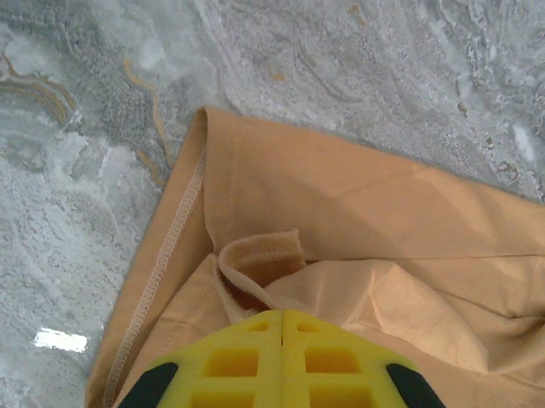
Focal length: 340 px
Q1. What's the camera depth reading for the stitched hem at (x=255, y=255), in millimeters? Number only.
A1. 184

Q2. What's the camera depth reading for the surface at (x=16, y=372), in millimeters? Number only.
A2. 166

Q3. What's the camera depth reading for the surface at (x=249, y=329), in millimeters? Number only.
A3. 79

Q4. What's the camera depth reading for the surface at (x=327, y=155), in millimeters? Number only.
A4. 197

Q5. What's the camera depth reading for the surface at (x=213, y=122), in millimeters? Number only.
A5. 174

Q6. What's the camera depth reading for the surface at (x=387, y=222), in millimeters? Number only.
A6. 214

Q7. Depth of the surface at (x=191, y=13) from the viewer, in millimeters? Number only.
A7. 169

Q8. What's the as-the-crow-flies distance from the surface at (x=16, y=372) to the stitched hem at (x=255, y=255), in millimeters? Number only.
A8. 133

